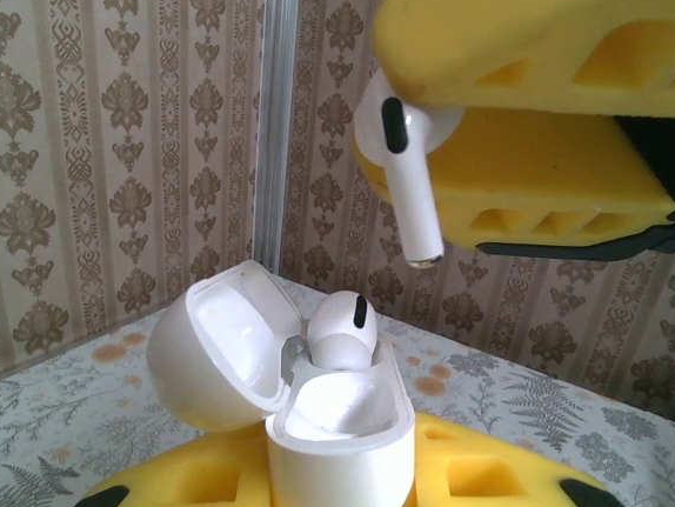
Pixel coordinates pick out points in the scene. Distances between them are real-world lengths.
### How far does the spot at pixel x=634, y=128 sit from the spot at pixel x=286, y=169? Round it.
Roughly 0.79 meters

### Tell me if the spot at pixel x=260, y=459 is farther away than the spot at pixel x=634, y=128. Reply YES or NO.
NO

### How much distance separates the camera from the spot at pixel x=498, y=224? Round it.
Roughly 0.09 meters

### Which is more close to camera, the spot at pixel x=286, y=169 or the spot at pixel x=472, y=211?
The spot at pixel x=472, y=211

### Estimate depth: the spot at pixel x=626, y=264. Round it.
Roughly 0.61 meters

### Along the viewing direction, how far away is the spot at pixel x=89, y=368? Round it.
Roughly 0.54 meters

